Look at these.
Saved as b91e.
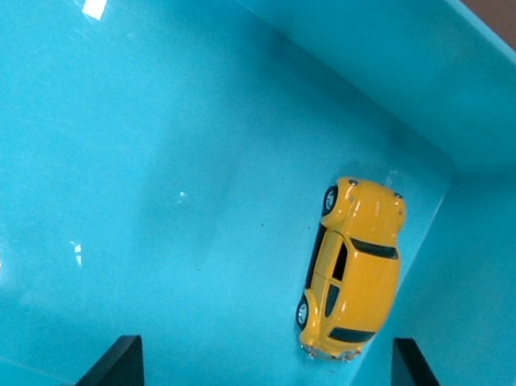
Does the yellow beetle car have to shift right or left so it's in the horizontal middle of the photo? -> left
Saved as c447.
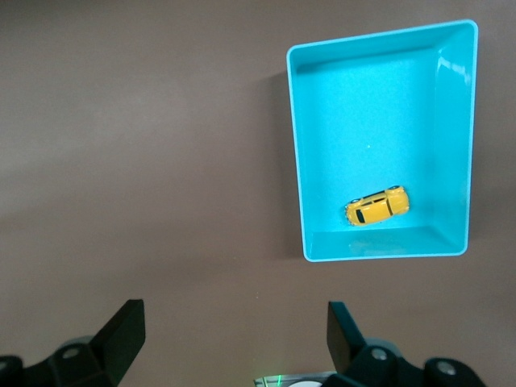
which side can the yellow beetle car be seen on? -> right
